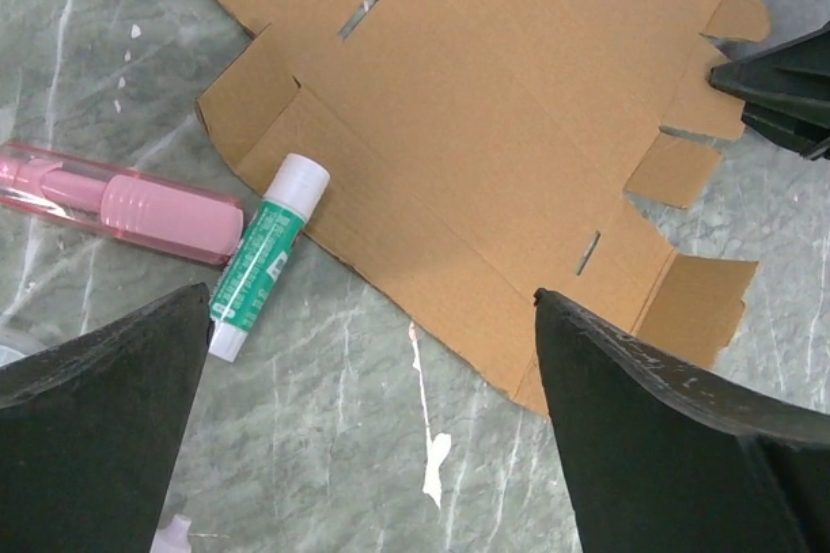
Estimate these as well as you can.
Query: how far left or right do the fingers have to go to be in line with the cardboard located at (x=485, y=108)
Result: 51 mm right
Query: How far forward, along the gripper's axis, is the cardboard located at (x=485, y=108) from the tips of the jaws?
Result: roughly 156 mm
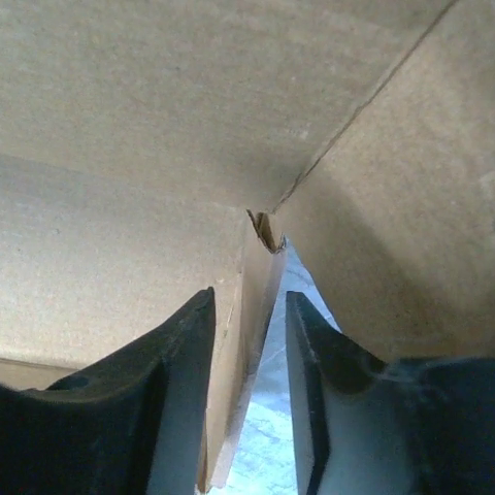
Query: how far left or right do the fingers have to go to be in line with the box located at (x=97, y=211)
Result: 59 mm left
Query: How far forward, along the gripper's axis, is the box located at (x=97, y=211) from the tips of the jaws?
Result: roughly 37 mm
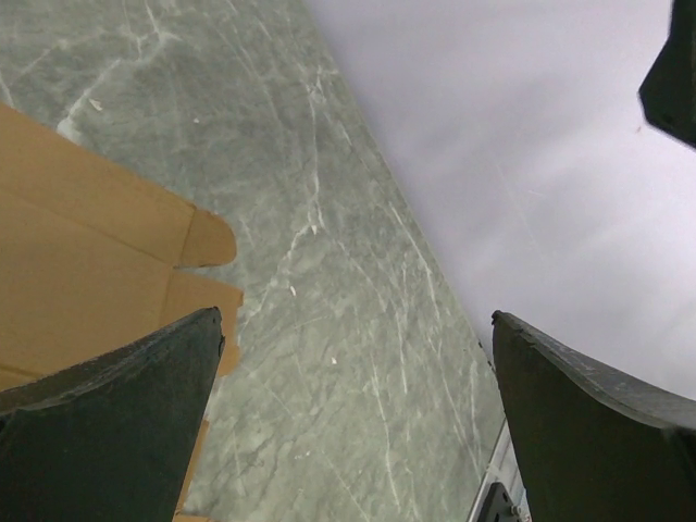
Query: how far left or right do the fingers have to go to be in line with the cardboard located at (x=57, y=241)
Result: 167 mm left
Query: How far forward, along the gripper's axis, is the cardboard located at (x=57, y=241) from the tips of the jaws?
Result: roughly 87 mm
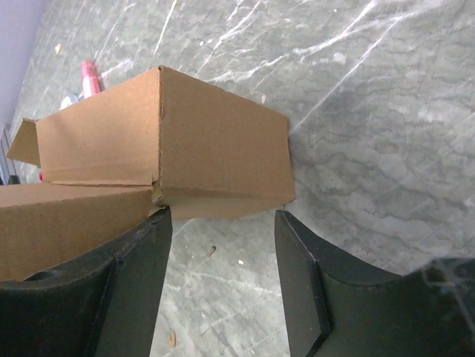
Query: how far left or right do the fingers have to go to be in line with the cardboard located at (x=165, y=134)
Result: 23 mm left
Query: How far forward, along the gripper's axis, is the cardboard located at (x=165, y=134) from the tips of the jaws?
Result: roughly 17 mm
